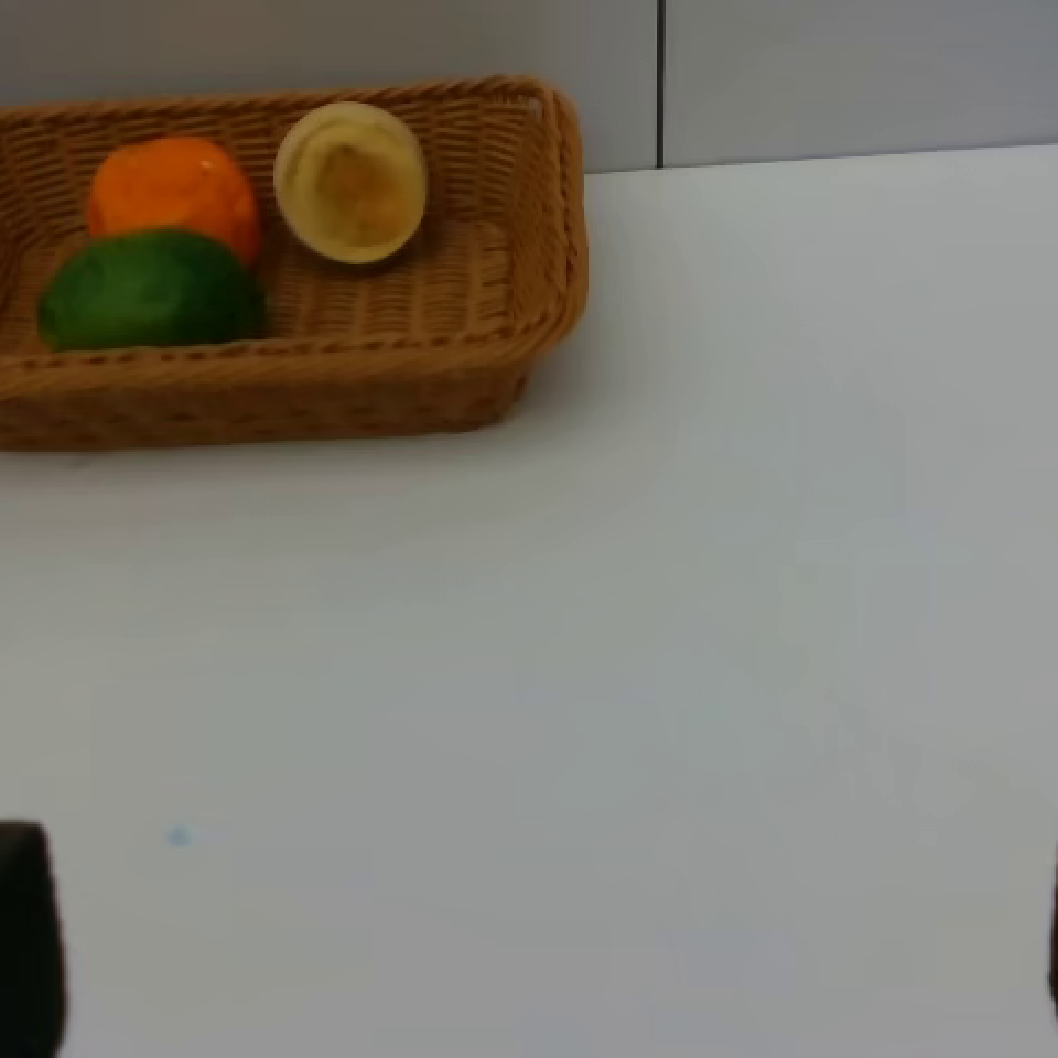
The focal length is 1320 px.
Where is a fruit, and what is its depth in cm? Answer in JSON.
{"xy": [349, 166], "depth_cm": 55.7}
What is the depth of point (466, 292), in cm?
58.8
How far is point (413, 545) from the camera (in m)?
0.498
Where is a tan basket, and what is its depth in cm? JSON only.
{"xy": [422, 342], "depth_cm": 47.9}
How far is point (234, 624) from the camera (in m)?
0.476
